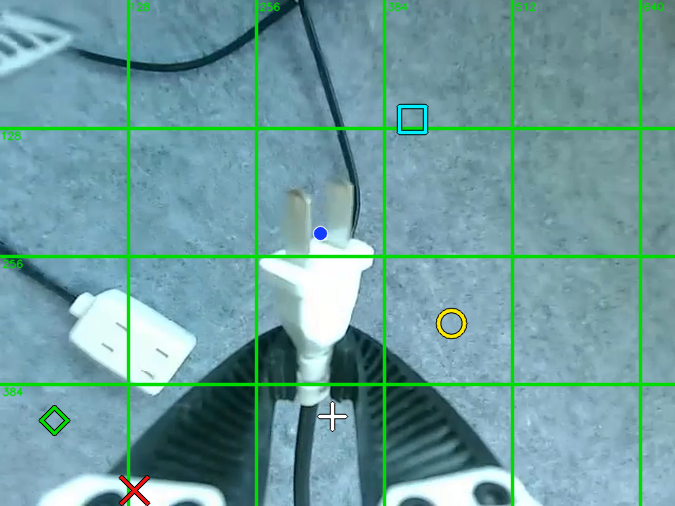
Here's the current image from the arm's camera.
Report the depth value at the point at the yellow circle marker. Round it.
25 cm
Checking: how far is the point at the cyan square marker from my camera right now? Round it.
24 cm
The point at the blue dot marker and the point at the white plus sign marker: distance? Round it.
10 cm
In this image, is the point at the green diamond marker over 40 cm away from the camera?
No
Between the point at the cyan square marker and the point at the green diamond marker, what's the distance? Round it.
23 cm
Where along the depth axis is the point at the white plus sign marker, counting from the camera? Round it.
25 cm
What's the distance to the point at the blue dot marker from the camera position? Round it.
24 cm
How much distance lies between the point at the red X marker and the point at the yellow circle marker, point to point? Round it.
20 cm
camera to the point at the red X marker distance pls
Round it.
7 cm
